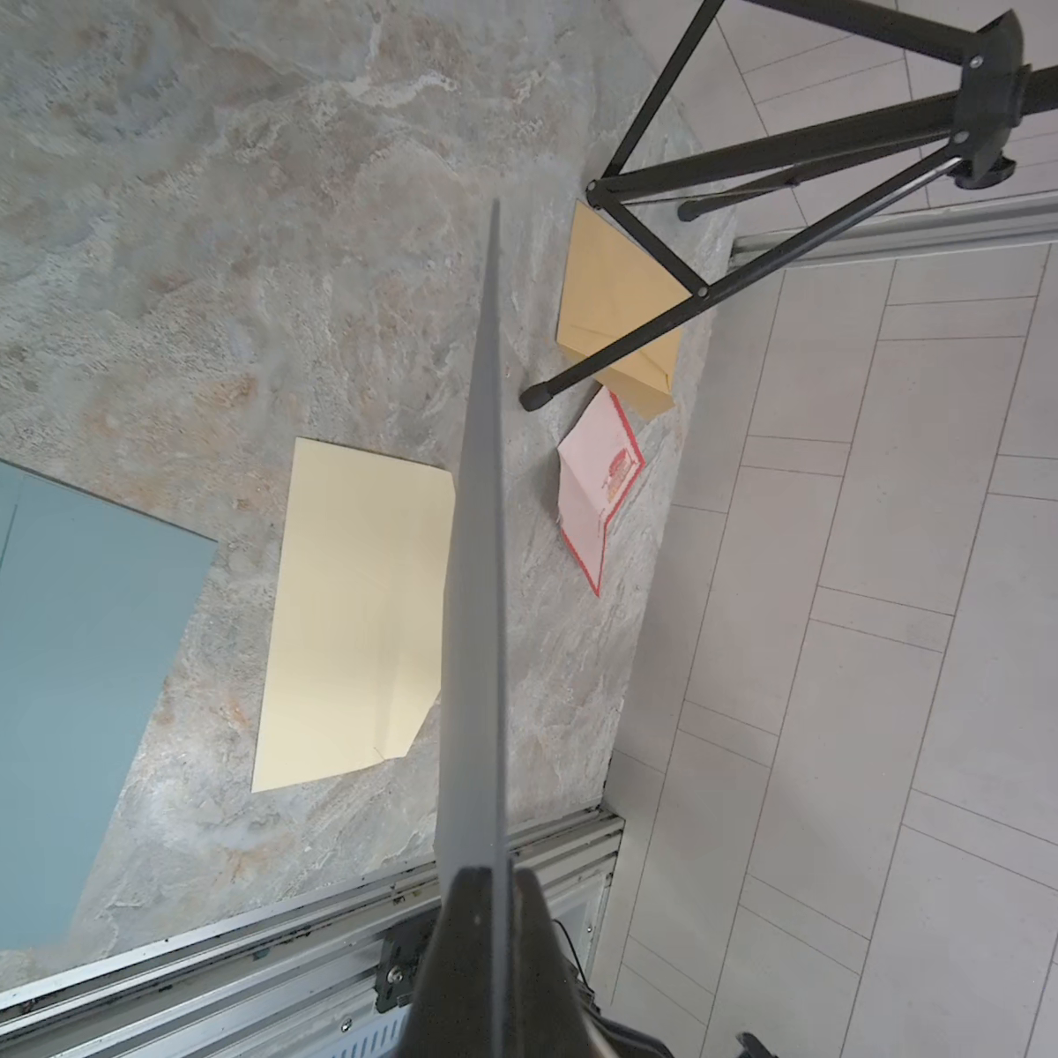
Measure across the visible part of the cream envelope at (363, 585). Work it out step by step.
Real size: about 22.1 cm
Edge pixels: (341, 772), (380, 455)
Apparent size = sqrt((380 - 341)^2 + (772 - 455)^2) = 319 px
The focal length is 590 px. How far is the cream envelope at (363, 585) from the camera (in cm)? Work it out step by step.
Distance from the camera = focal length * real size / apparent size = 590 * 22.1 / 319 = 40.9 cm
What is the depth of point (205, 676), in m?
0.350
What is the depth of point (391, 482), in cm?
42.0
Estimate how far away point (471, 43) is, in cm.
39.7
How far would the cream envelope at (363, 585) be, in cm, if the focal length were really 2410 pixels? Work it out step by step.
Distance from the camera = focal length * real size / apparent size = 2410 * 22.1 / 319 = 167.0 cm
